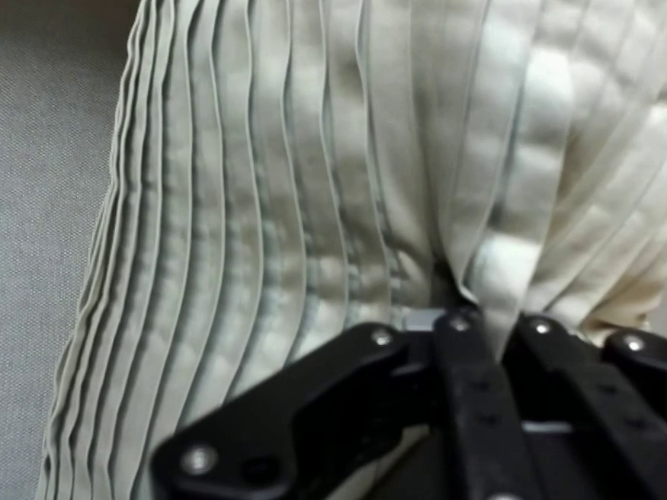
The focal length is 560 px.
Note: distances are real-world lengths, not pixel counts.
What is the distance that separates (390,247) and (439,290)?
0.02 m

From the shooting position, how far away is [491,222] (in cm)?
14.4

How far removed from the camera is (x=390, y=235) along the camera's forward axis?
159 millimetres

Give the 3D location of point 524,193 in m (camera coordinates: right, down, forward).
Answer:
(0.049, -0.014, 0.142)

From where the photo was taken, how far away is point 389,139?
0.16 m

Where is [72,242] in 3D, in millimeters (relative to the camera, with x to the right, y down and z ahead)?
(-139, -4, 305)

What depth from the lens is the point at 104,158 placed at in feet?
1.04

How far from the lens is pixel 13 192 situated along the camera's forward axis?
29.6 centimetres

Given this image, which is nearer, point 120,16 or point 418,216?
point 418,216

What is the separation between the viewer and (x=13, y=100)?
30.1 cm

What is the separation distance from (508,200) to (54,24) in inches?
11.18

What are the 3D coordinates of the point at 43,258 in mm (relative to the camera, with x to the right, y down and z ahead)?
(-151, 5, 298)

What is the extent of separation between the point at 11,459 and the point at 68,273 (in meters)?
0.10

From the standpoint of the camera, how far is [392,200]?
0.16 m

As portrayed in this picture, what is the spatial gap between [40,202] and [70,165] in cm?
2.5

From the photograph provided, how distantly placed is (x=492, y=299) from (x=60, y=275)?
24.3 centimetres

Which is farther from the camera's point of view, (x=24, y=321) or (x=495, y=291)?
(x=24, y=321)

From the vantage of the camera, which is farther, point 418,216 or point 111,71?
point 111,71

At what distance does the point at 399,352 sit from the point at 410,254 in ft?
0.15

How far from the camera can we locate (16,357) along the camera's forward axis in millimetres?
287

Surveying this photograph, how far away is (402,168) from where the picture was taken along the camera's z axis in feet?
0.51
